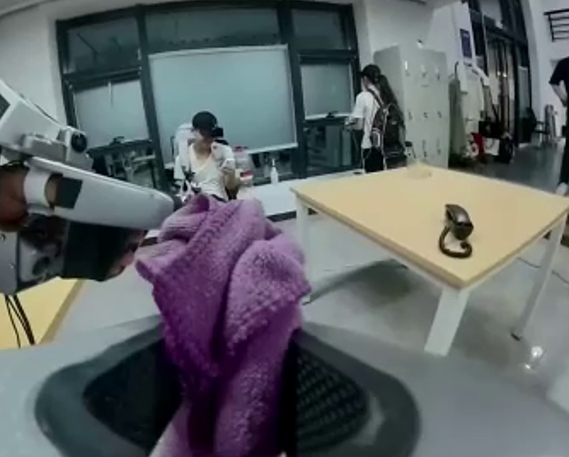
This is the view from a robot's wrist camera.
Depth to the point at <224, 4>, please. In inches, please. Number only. 82.0
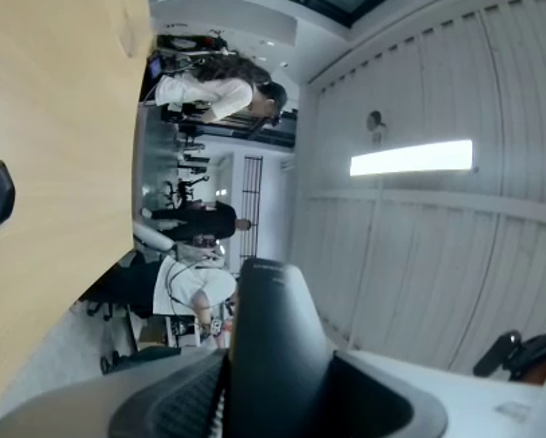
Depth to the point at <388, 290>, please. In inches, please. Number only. 67.7
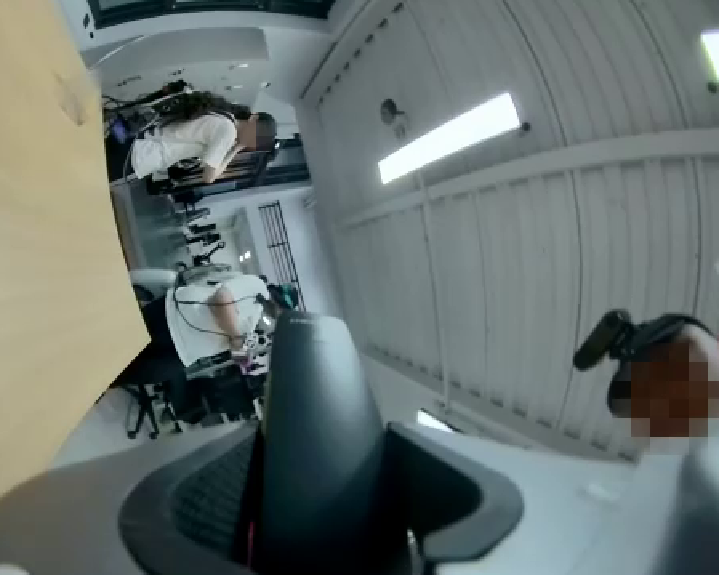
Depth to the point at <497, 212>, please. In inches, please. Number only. 60.7
